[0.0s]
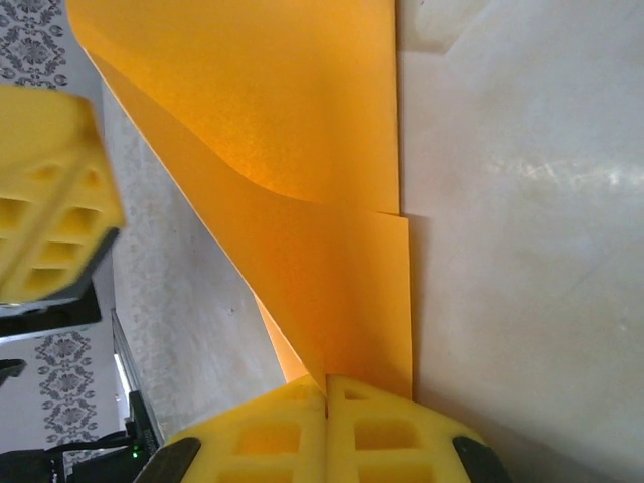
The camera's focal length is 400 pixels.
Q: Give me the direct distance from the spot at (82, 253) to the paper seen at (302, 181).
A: roughly 79 millimeters
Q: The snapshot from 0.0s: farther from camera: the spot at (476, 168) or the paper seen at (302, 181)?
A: the paper seen at (302, 181)
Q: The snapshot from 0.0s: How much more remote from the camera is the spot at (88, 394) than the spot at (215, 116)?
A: roughly 542 millimeters
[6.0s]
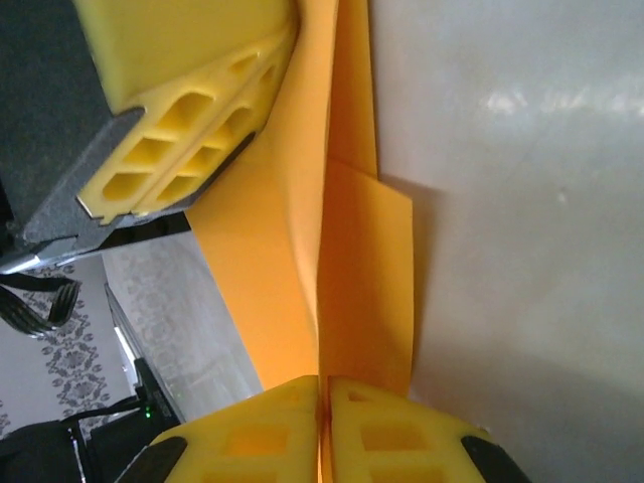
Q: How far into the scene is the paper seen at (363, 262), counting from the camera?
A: roughly 86 millimeters
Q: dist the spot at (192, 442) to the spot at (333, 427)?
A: roughly 23 millimeters
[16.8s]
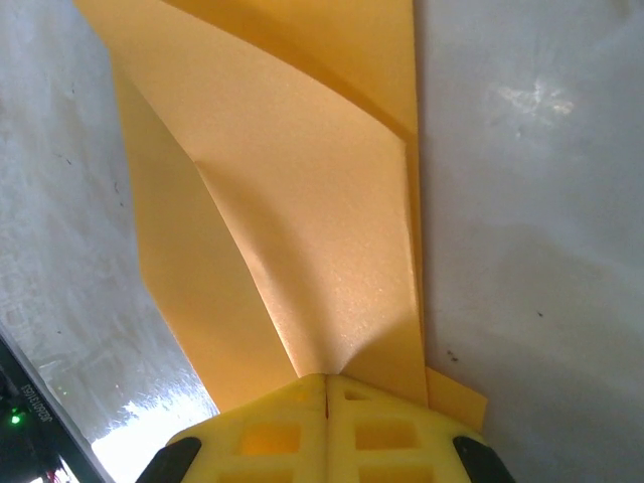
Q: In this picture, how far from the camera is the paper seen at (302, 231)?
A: roughly 82 millimeters
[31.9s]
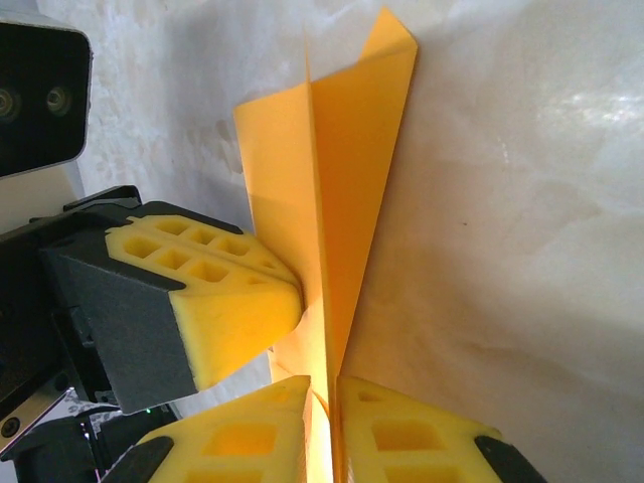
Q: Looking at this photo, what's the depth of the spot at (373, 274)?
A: roughly 106 millimeters
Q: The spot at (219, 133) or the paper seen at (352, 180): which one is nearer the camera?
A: the paper seen at (352, 180)
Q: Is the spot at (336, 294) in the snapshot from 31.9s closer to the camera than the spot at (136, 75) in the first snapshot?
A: no
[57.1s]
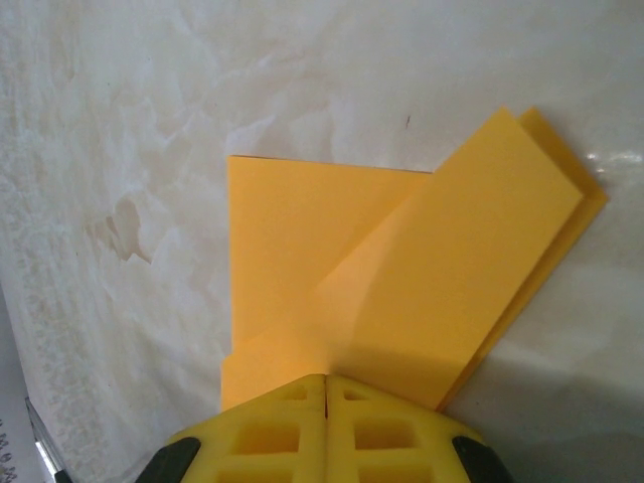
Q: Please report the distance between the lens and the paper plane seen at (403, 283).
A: roughly 71 millimeters
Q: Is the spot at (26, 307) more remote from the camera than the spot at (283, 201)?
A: yes
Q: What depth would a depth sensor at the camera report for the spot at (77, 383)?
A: roughly 311 millimeters
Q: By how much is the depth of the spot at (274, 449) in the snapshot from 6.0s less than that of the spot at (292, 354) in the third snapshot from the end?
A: 32 millimeters
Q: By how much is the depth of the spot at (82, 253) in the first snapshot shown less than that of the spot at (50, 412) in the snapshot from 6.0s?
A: 496 millimeters
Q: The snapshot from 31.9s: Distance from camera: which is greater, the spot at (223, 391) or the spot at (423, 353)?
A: the spot at (223, 391)
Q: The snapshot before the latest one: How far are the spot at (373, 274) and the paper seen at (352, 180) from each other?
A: roughly 25 millimeters
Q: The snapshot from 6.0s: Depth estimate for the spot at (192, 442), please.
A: roughly 62 millimeters
